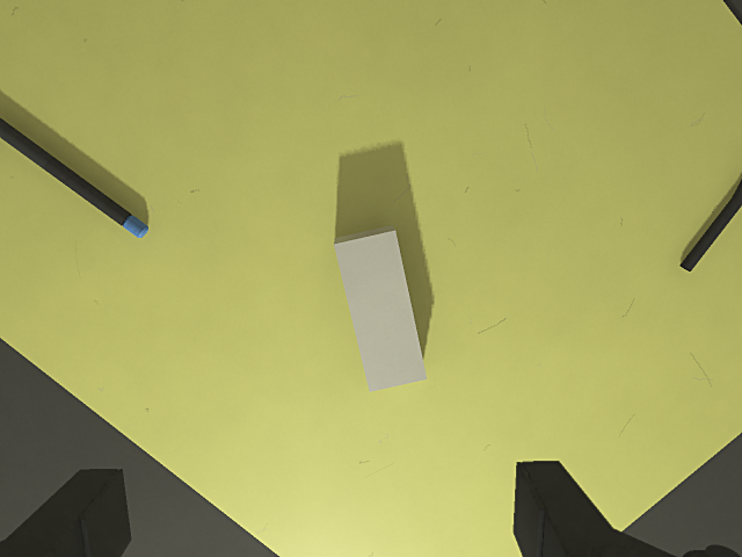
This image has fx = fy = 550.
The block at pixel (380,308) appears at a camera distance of 26.1 cm.
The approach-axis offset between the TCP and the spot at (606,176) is 17.4 cm.
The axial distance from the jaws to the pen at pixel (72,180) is 15.9 cm.
